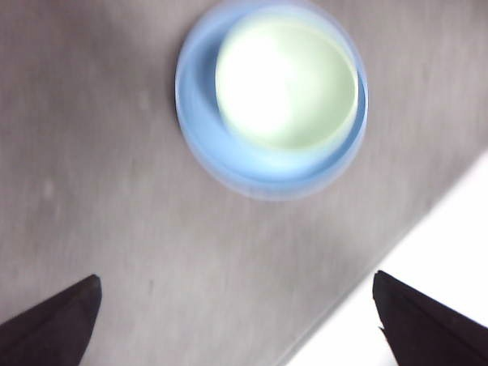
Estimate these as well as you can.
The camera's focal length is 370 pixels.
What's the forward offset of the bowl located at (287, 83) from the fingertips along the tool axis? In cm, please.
30.4

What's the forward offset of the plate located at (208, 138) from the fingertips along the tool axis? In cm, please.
26.4

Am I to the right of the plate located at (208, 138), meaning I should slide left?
yes

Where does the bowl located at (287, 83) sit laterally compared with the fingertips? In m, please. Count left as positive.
-0.051

